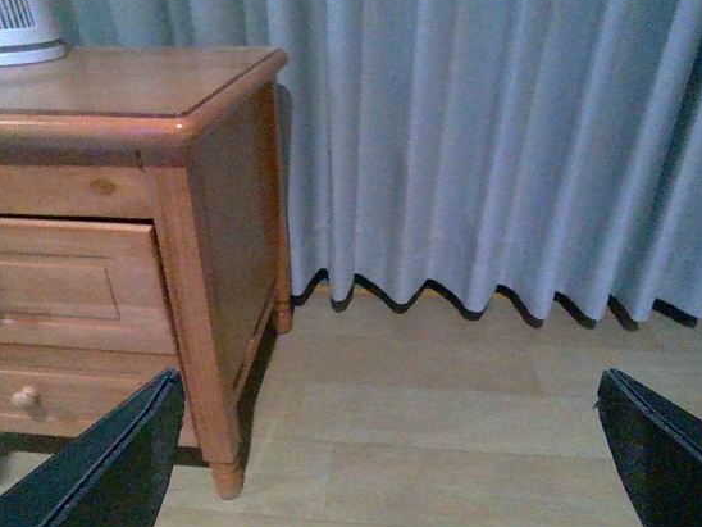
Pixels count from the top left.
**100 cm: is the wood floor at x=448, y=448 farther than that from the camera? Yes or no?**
No

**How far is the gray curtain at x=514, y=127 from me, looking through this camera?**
84 cm

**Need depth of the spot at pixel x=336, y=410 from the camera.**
81 cm

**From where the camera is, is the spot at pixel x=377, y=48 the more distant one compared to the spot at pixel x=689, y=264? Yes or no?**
No

